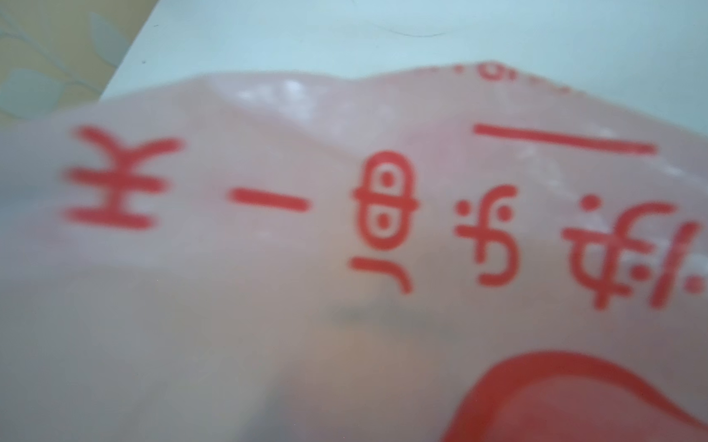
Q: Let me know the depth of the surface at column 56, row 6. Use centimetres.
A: The camera is separated from the surface at column 56, row 6 by 37.7 centimetres.
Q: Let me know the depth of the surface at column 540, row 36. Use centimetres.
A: The camera is separated from the surface at column 540, row 36 by 20.2 centimetres.
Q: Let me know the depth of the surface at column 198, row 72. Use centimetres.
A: The camera is separated from the surface at column 198, row 72 by 32.6 centimetres.
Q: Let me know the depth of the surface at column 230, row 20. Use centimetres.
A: The camera is separated from the surface at column 230, row 20 by 33.8 centimetres.
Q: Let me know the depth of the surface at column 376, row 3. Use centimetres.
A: The camera is separated from the surface at column 376, row 3 by 26.9 centimetres.
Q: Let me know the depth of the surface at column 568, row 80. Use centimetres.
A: The camera is separated from the surface at column 568, row 80 by 18.5 centimetres.
